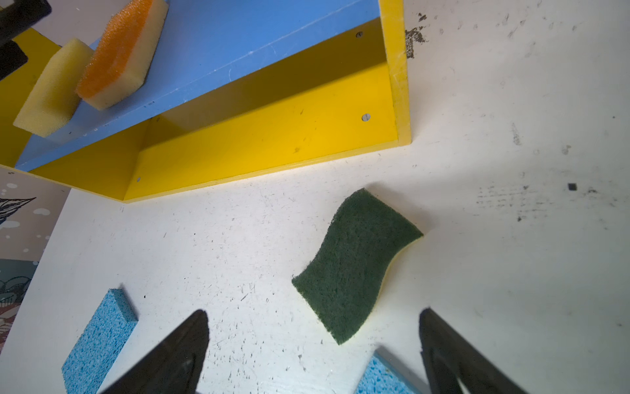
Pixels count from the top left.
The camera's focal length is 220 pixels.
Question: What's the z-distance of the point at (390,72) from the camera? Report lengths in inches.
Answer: 6.1 inches.

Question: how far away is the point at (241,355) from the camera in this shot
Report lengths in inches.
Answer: 9.2 inches.

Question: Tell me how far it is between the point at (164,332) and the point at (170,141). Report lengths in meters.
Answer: 0.297 meters.

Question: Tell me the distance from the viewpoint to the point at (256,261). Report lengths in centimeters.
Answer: 26.2 centimeters.

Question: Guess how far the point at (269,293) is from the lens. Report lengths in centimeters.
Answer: 24.3 centimeters.

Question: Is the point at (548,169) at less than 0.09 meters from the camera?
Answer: Nope.

